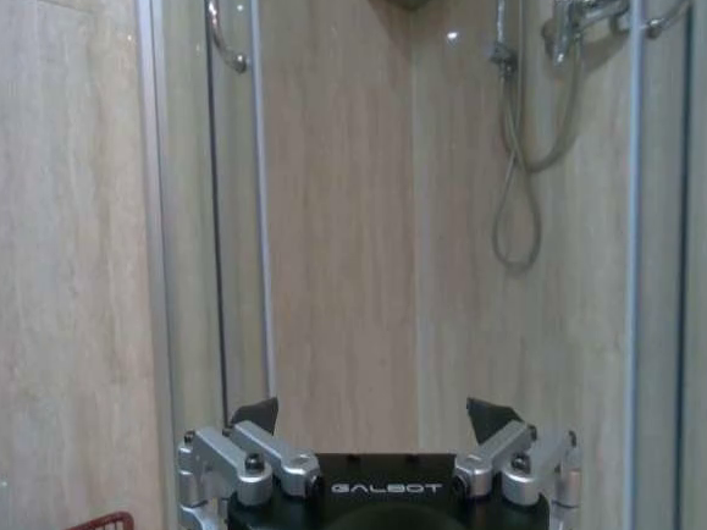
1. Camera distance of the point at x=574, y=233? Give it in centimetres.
Estimated at 99.7cm.
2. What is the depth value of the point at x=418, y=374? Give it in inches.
The camera is 54.7in from the point at x=418, y=374.
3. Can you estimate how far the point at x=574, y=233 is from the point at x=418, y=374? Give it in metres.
It's about 0.617m.
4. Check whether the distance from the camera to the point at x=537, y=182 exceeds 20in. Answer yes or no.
Yes.
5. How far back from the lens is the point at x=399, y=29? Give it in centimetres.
Estimated at 137.4cm.
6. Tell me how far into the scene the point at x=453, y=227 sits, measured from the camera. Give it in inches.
About 50.4in from the camera.
